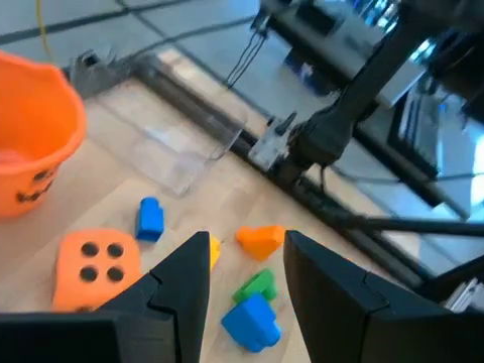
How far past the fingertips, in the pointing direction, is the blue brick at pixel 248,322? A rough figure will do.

about 21 cm

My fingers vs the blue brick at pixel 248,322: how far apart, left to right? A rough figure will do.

right: 3 cm

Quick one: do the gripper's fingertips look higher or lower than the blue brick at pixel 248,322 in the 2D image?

higher

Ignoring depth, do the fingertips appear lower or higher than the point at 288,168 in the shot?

lower

